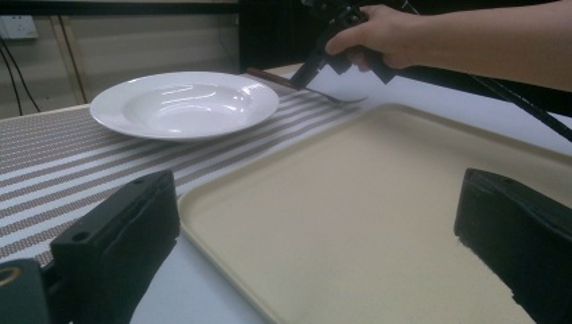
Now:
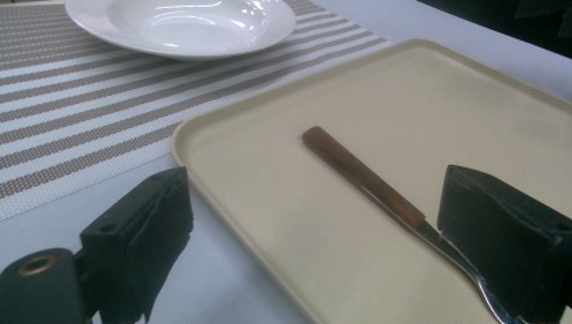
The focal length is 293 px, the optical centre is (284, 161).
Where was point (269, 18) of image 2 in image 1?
[256, 101]
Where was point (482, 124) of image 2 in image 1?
[452, 169]
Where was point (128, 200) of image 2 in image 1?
on the gripper
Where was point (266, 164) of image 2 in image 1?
[259, 221]
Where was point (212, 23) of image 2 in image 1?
[209, 110]
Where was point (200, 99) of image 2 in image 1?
[200, 172]
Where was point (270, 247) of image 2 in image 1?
[265, 293]
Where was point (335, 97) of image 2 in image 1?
[318, 160]
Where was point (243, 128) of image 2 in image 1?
[238, 193]
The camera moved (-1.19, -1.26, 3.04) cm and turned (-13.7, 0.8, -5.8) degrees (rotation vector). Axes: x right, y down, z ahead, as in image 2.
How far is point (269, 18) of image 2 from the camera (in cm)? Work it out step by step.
In image 1: (256, 101)
Lens distortion: small
With the camera's turn undone = (256, 101) rotated by (13.7, -0.8, 5.8) degrees = (260, 20)
Shift in x = 260 − 269 = -9 px, too small to triangulate
Depth by eye ≈ 32.0 cm
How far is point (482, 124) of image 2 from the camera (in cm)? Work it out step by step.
In image 1: (452, 169)
Lens distortion: small
With the camera's turn undone = (452, 169) rotated by (13.7, -0.8, 5.8) degrees = (451, 115)
Shift in x = 451 − 482 = -31 px
Pixels from centre = 451 − 284 = 167 px
Depth = (focal length × move right − pixels from centre × move ahead) / shift = (293 × (-1.19) − 167 × 3.04) / (-31) = (-348.67 − 507.68) / (-31) = -856.35 / (-31) = 27.6 cm
